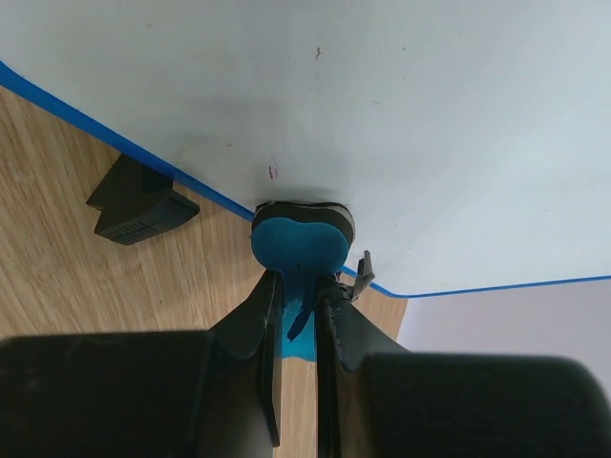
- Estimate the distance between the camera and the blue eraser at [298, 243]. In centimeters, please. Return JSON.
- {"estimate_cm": 12.7}
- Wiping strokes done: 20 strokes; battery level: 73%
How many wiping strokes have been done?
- 20 strokes have been done.
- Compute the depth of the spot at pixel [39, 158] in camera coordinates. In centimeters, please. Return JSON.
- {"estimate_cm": 10.8}
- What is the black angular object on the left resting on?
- A wooden surface
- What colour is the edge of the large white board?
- Blue
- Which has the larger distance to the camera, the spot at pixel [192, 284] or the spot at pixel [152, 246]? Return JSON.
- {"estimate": "spot at pixel [192, 284]"}
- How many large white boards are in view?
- There is one large white board.
